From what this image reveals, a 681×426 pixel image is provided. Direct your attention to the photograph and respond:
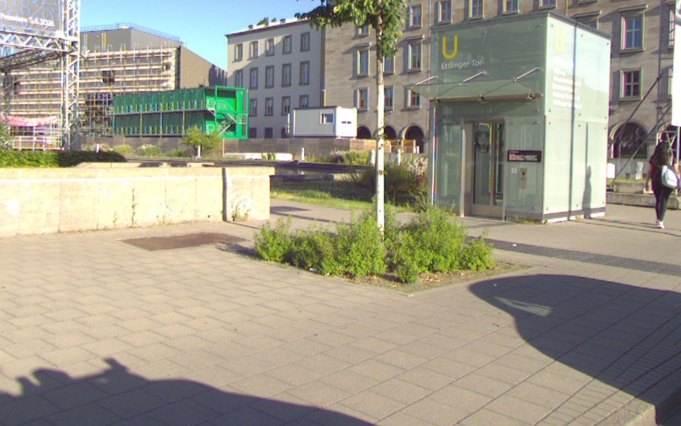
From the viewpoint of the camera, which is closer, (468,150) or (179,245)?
(179,245)

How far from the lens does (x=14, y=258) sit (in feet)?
23.0

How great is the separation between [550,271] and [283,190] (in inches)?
440

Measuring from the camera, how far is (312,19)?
8.46 m

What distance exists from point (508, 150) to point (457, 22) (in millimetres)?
3081

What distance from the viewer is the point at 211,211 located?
36.6 feet

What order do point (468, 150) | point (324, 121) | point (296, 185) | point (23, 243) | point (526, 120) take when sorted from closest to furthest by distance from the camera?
point (23, 243), point (526, 120), point (468, 150), point (296, 185), point (324, 121)

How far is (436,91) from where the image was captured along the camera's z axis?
14933mm

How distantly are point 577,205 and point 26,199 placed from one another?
11.5 meters

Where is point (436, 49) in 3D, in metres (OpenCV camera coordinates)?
(2.23, -3.68, 15.30)

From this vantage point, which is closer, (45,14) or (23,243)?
(23,243)

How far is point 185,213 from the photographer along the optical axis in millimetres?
10745

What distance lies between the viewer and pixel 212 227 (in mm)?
10144

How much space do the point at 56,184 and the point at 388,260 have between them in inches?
193

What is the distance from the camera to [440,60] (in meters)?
15.3

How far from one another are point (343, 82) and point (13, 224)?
69.3m

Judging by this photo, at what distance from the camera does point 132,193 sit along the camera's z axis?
994 cm

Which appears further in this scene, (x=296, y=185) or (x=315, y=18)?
(x=296, y=185)

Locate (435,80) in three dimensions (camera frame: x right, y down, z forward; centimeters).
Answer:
(223, -302, 1551)

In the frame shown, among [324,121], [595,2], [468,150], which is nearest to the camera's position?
[468,150]

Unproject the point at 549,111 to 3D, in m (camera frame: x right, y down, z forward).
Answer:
(4.23, -2.01, 13.67)

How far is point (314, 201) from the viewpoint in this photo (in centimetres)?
1617

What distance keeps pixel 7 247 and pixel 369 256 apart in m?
4.41
